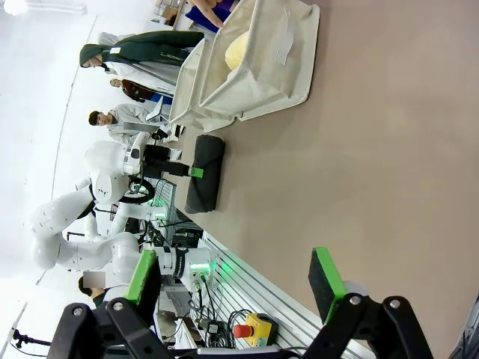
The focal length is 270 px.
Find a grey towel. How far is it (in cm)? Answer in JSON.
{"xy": [206, 176], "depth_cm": 71.0}
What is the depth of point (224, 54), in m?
0.646
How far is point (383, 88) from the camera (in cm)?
29.8
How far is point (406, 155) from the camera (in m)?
0.263
